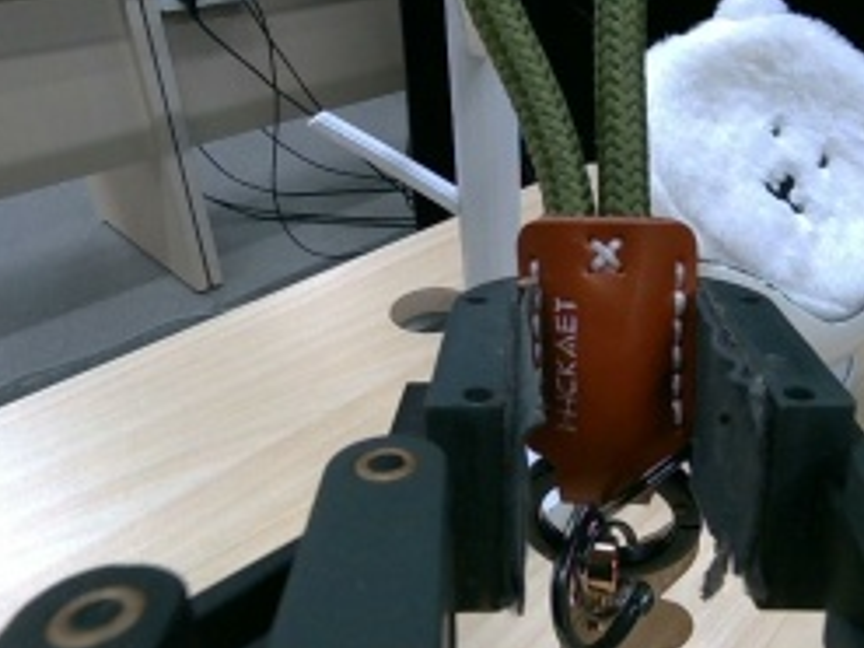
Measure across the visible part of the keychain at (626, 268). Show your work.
True size ≈ 2.3 cm
Edges: (523, 284), (693, 258)
Size in the image = sqrt((693 - 523)^2 + (284 - 258)^2) = 172 px
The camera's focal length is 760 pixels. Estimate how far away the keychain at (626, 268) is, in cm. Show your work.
Distance = focal length * true size / size in the image = 760 * 2.3 / 172 = 10.2 cm
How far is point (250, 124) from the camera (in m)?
1.572
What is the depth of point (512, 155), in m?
0.236
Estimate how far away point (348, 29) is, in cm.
163.0
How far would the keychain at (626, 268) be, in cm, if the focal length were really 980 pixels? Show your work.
Distance = focal length * true size / size in the image = 980 * 2.3 / 172 = 13.1 cm
